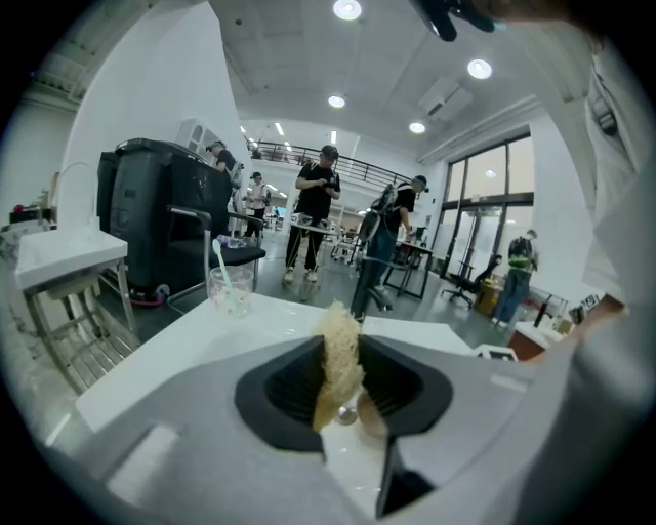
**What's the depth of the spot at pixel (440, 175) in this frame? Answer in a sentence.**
The estimated depth of the spot at pixel (440, 175) from the camera is 5.29 meters.

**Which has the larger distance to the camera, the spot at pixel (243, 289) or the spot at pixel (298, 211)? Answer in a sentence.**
Measured from the camera, the farther of the spot at pixel (243, 289) and the spot at pixel (298, 211) is the spot at pixel (298, 211).

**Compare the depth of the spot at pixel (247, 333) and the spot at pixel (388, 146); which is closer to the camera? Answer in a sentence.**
Of the two, the spot at pixel (247, 333) and the spot at pixel (388, 146), the one nearest the camera is the spot at pixel (247, 333).

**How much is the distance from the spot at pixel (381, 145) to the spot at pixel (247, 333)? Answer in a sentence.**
The distance of the spot at pixel (381, 145) from the spot at pixel (247, 333) is about 8.54 meters.

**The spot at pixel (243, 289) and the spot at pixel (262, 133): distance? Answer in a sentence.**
The straight-line distance between the spot at pixel (243, 289) and the spot at pixel (262, 133) is 9.44 meters.

